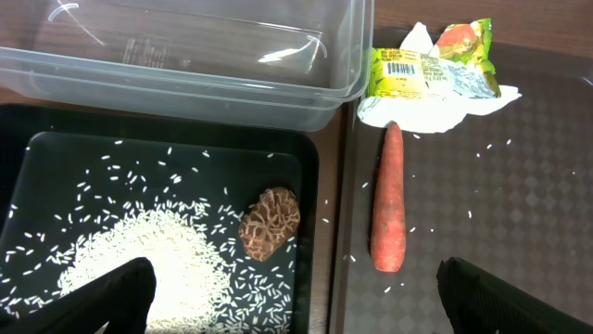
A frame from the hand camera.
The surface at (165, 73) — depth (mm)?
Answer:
~193 millimetres
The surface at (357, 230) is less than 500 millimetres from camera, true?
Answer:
yes
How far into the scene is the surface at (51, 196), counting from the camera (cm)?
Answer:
~25.9 centimetres
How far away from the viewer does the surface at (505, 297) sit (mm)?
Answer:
~68 millimetres
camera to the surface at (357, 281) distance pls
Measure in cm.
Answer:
~26.3 centimetres
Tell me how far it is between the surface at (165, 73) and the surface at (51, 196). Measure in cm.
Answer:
~16.8 centimetres
